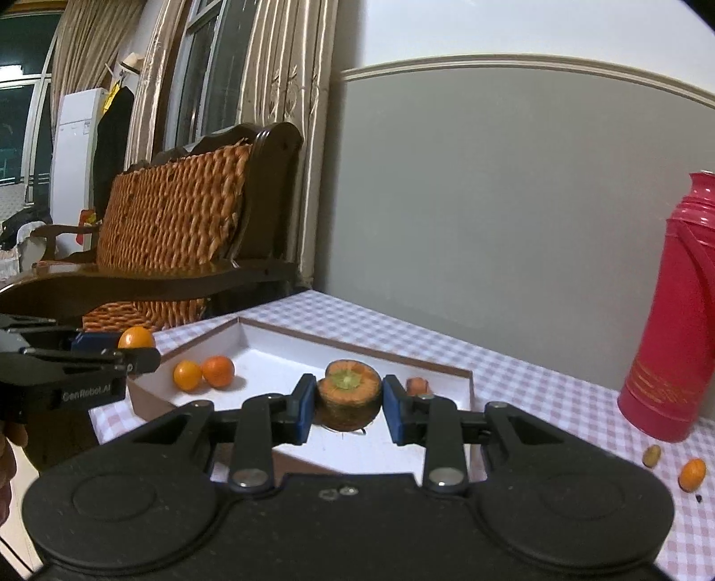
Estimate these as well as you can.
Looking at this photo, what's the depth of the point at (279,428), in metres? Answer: 0.095 m.
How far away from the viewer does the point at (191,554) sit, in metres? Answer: 0.035 m.
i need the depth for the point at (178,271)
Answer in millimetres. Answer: 574 mm.
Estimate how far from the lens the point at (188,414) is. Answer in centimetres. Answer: 8.1 cm.
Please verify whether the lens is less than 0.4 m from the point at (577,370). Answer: No.
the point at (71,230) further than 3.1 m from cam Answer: No.
